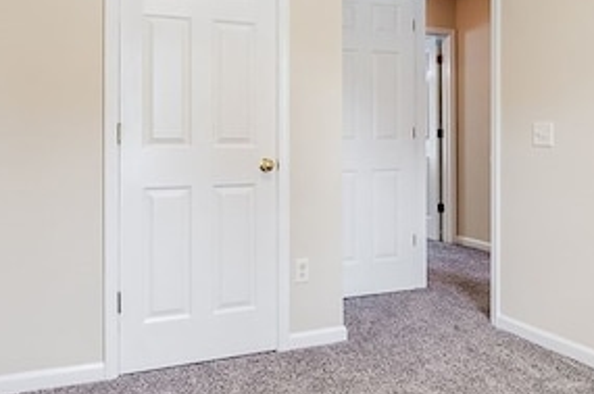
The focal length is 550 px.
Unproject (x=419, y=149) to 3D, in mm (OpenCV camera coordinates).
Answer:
(832, -348, 3805)

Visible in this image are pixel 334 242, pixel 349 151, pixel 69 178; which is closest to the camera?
pixel 69 178

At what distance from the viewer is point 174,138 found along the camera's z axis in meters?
2.46

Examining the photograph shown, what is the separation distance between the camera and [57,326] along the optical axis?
2.32 meters

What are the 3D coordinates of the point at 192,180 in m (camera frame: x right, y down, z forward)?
(-0.48, -0.09, 2.52)

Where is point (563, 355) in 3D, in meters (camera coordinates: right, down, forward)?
(1.25, 0.73, 2.75)

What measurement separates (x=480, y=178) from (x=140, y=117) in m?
3.62

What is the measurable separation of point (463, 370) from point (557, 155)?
3.68 feet

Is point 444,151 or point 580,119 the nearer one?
point 580,119

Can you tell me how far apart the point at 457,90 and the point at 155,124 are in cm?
362

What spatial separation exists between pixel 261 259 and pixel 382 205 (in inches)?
50.6

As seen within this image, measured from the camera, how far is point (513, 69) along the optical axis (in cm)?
293

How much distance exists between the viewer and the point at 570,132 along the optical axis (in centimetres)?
267

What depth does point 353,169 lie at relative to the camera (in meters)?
3.62

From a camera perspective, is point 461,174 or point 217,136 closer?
point 217,136

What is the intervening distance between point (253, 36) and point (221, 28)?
157 millimetres

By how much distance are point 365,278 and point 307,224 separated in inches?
41.9

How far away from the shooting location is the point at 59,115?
223 cm

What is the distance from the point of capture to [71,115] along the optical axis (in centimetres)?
225

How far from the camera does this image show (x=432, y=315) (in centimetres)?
330

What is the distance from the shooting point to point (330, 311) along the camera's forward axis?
2.88 meters

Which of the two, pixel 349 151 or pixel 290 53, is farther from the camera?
pixel 349 151

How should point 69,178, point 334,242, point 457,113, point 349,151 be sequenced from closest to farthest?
point 69,178 < point 334,242 < point 349,151 < point 457,113
